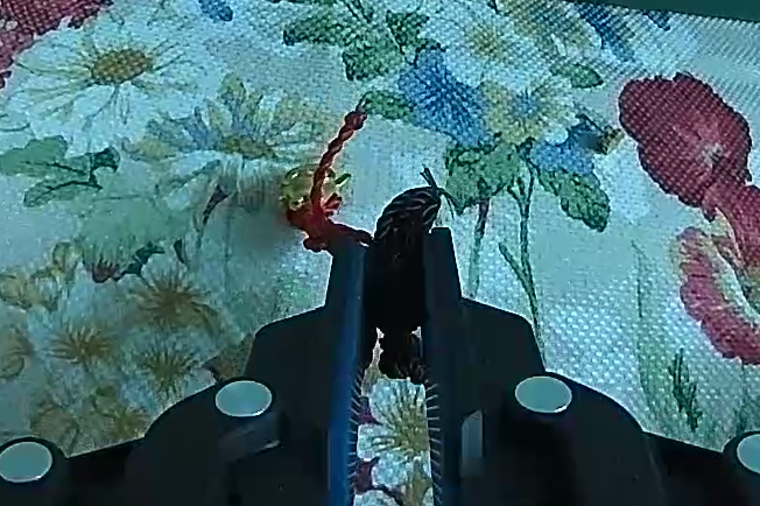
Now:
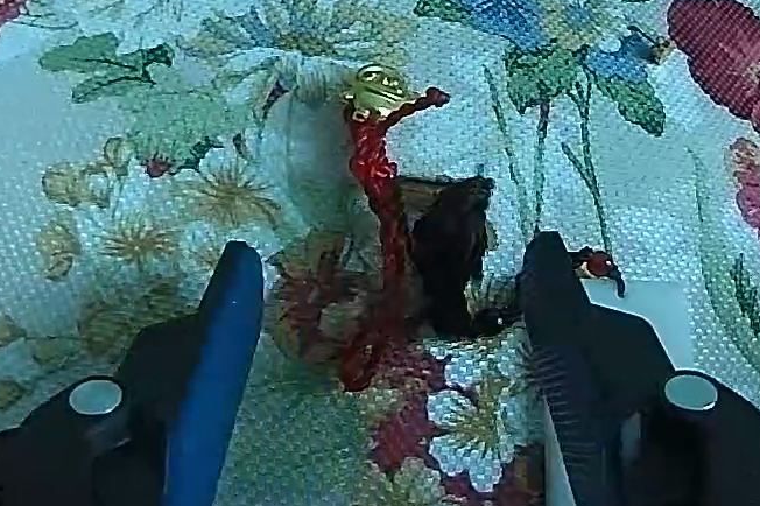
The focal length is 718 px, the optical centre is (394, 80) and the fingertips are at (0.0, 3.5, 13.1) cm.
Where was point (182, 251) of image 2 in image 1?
[124, 354]
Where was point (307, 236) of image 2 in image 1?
[241, 342]
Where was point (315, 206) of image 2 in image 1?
[250, 312]
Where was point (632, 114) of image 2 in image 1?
[574, 209]
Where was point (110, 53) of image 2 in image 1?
[59, 156]
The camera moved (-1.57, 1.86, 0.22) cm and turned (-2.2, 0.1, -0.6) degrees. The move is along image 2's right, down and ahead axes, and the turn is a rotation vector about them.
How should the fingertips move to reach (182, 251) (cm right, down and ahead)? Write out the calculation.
In image 1: (124, 354)
Lens distortion: too large to triangulate
Depth by eye ≈ 13.9 cm
Right of the camera ≈ -4.3 cm
Down from the camera ≈ 3.5 cm
Offset = (right, down, depth) - fingertips = (-4.3, 3.5, 13.9) - (0.0, 3.5, 13.1) = (-4.3, 0.0, 0.8) cm
Would closing now pinch that exact spot? maybe
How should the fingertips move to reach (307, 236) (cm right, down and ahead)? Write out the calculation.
In image 1: (241, 342)
Lens distortion: too large to triangulate
Depth by eye ≈ 14.5 cm
Right of the camera = (x - centre x) × depth / focal length = (307 - 394) × 14.5 / 718 = -1.8 cm
Down from the camera = (y - centre y) × depth / focal length = (236 - 80) × 14.5 / 718 = 3.2 cm
Offset = (right, down, depth) - fingertips = (-1.8, 3.2, 14.5) - (0.0, 3.5, 13.1) = (-1.8, -0.3, 1.4) cm
Would closing now pinch that exact spot? maybe
